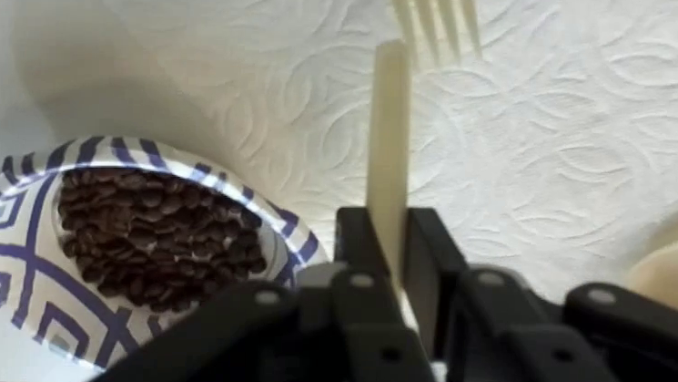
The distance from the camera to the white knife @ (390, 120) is 19.3 centimeters.
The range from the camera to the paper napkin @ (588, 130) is 25.1 centimeters.
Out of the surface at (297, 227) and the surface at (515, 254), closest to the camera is the surface at (297, 227).
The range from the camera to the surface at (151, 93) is 24.1 centimeters.
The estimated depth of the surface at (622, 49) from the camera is 22.9 centimeters.
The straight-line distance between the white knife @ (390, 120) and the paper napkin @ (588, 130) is 9.4 centimeters.
